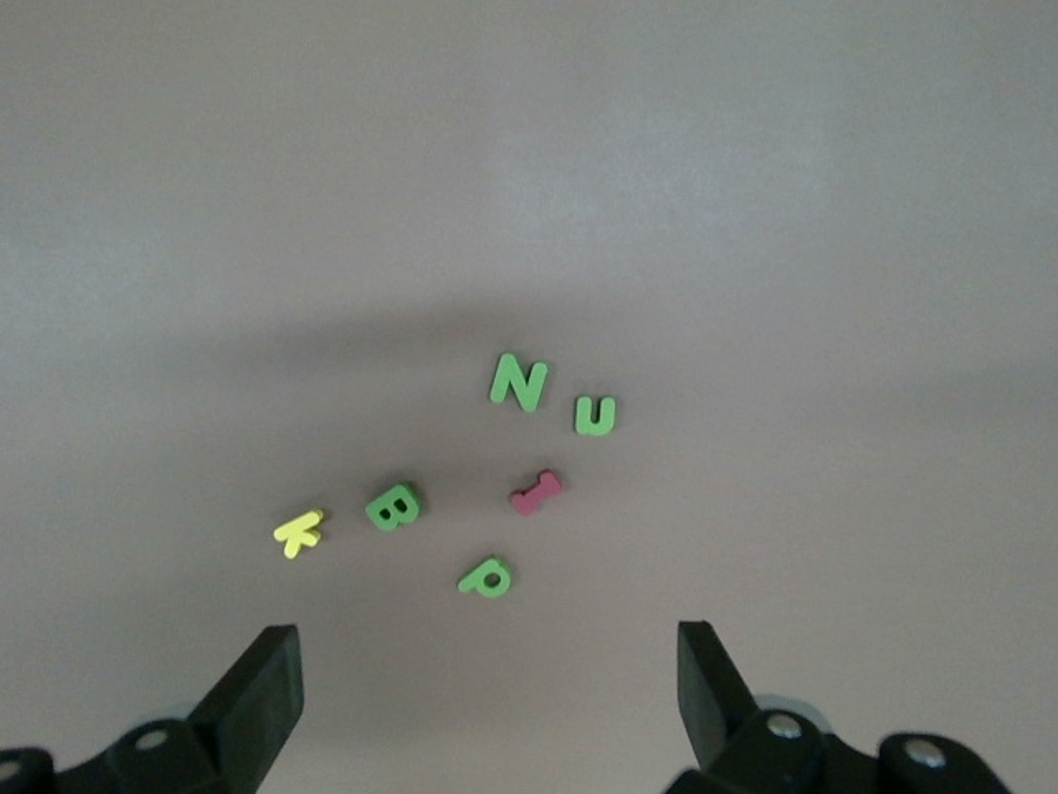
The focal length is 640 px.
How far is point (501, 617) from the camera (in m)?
0.432
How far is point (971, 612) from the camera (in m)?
0.426
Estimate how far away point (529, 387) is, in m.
0.392
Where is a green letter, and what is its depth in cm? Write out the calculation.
Pixel: (508, 379)
Edge pixels: (494, 375), (541, 389)
Size in pixels = sqrt((541 - 494)^2 + (389 - 375)^2) = 49 px
Actual size: about 3.0 cm
Depth = focal length * actual size / size in pixels = 640 * 3.0 / 49 = 39.2 cm
